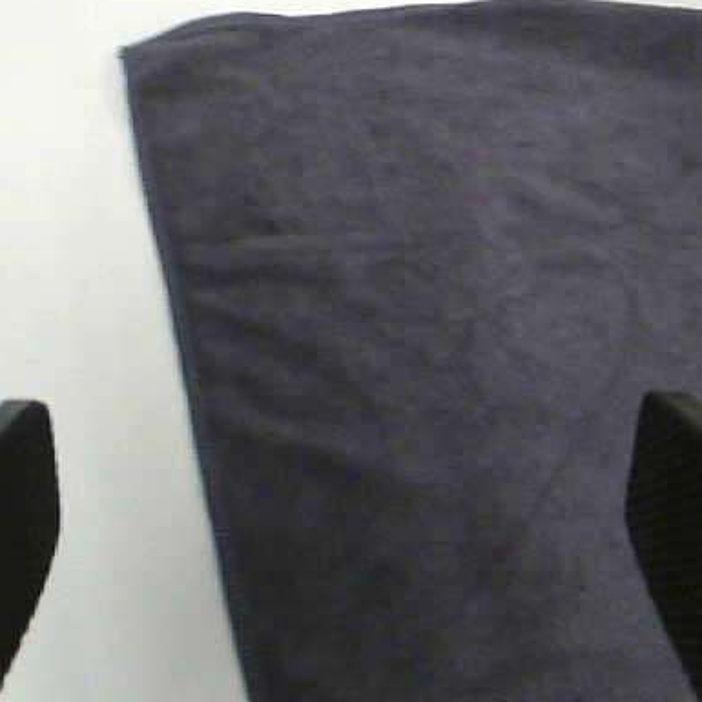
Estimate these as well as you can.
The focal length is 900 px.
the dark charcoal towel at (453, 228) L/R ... right
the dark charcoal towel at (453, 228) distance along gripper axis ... 241 millimeters
